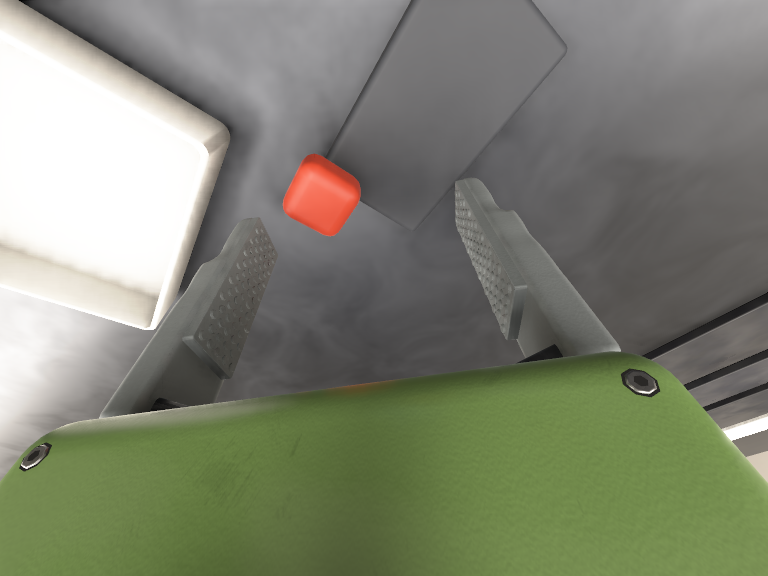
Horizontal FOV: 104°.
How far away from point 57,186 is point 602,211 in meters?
0.293

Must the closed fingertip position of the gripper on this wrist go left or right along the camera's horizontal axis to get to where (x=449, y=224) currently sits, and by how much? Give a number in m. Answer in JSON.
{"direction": "right", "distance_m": 0.050}

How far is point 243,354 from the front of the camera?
0.827ft

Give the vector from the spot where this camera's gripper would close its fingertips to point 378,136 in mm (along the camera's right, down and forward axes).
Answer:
(9, -34, -7)

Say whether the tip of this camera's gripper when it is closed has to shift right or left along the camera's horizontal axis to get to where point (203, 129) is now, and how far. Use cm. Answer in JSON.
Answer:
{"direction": "left", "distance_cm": 6.2}

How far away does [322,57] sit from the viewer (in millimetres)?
125

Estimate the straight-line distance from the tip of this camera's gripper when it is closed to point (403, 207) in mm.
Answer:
28

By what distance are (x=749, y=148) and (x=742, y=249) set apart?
8.3 centimetres

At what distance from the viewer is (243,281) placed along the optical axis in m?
0.114

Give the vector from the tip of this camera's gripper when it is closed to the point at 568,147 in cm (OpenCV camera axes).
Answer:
(10.5, -3.9, 1.2)

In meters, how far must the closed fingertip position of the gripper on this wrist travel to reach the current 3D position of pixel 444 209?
0.057

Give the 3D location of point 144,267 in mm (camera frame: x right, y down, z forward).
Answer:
(-146, -13, 184)

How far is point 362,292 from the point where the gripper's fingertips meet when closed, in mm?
80

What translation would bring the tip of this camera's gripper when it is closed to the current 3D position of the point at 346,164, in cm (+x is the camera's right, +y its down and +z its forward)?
(-0.6, -2.5, 0.0)

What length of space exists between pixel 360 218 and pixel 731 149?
0.656 feet

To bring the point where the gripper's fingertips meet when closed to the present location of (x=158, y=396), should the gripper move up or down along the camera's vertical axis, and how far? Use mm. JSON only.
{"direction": "down", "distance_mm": 60}

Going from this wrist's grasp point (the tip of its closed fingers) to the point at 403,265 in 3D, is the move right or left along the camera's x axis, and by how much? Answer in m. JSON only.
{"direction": "right", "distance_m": 0.024}

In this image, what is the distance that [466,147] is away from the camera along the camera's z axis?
0.458ft

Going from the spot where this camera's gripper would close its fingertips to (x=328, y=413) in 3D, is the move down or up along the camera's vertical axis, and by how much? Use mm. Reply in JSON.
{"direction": "down", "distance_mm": 52}

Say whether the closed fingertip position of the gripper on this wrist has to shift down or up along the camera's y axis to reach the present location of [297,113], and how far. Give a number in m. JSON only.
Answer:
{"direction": "up", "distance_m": 0.046}
